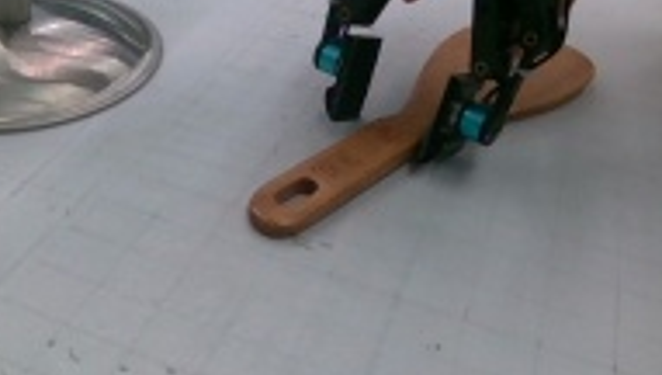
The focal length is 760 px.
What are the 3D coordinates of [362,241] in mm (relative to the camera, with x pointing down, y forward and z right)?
(20, 289, 11)

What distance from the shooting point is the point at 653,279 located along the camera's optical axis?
29.2cm

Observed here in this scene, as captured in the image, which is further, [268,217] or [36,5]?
[36,5]

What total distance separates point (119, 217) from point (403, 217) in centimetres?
11.1

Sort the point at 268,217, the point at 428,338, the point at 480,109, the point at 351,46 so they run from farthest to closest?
the point at 351,46
the point at 480,109
the point at 268,217
the point at 428,338

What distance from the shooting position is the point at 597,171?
0.34 m

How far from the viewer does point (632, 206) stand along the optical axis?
0.33 meters

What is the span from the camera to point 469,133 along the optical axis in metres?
0.31

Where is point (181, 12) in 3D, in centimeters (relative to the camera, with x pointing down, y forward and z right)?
(-10.3, 43.2, -8.8)

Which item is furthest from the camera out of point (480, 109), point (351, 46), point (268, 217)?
point (351, 46)

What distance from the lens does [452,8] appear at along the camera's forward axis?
0.47 meters

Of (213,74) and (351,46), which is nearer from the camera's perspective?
(351,46)

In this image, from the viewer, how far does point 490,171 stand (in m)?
0.34

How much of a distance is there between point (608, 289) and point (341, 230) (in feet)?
0.32

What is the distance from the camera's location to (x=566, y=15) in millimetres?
302

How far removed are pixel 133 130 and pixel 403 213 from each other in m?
0.12

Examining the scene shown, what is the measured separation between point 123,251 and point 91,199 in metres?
0.03

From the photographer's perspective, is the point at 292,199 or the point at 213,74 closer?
the point at 292,199

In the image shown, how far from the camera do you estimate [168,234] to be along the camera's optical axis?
27.9cm

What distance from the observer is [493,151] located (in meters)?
0.35

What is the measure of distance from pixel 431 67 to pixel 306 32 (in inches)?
3.25

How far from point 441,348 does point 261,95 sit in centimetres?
16.5

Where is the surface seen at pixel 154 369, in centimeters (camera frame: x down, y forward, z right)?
(5.6, 23.1, -5.5)
